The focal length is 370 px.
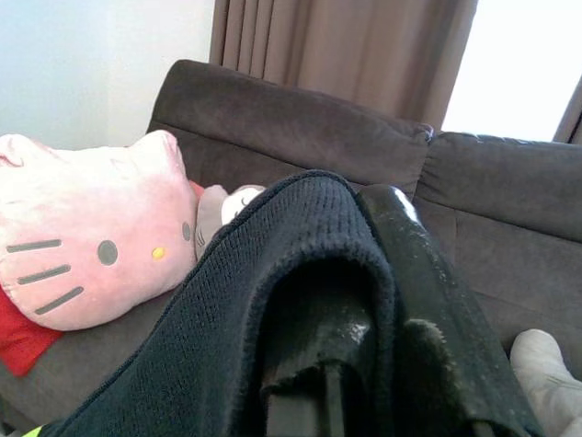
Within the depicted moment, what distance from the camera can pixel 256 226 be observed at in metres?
0.09

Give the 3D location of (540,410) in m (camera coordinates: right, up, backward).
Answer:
(0.402, -0.310, -0.599)

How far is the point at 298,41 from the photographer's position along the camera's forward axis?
1.25m

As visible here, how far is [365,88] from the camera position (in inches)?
46.28

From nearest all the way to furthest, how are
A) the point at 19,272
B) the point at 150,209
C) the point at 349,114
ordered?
the point at 19,272
the point at 150,209
the point at 349,114

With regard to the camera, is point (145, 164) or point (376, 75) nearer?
point (145, 164)

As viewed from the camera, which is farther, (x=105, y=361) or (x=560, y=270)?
(x=560, y=270)

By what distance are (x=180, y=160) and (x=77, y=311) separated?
0.41 meters

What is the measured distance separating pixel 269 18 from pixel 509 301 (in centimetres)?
110.3

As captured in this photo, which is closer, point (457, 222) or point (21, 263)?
point (21, 263)

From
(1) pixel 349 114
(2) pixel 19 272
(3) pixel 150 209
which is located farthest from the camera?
(1) pixel 349 114

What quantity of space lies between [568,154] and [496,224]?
229 millimetres

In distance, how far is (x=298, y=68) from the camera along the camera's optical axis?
1.27 metres

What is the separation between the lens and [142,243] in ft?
2.24

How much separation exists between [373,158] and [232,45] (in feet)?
2.39

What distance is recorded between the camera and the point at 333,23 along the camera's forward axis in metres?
1.15

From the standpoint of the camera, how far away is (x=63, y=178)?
62.1 cm

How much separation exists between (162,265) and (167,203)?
0.13 m

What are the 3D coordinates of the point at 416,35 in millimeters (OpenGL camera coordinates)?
(366, 532, -1067)

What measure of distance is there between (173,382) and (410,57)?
1190 millimetres

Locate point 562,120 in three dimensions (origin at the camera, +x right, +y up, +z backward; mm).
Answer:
(734, 264, -994)

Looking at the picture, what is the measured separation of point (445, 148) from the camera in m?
0.92

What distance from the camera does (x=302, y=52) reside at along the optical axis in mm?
1239
